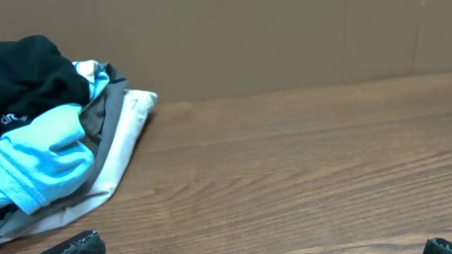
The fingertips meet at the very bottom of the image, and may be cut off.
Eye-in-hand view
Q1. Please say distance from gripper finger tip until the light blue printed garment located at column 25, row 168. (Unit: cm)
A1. Roughly 30.3 centimetres

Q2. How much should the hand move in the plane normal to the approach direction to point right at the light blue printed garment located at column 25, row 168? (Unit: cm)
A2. Left: 22.1 centimetres / down: 9.1 centimetres

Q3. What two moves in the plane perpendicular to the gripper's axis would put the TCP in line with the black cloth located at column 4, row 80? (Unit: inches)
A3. Left: 10.5 inches / down: 1.1 inches

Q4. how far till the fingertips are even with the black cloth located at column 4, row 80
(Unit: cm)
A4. Roughly 25.5 centimetres

